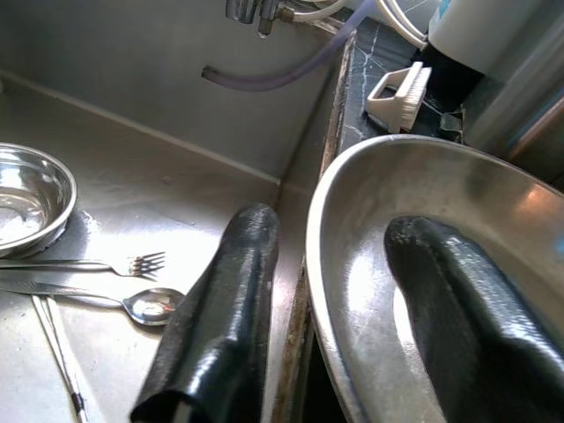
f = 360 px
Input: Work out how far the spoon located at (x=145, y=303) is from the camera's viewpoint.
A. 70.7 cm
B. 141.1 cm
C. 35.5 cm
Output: C. 35.5 cm
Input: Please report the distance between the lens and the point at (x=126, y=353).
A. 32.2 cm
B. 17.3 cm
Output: A. 32.2 cm
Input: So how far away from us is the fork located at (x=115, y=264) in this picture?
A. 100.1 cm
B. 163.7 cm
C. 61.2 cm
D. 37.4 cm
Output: D. 37.4 cm
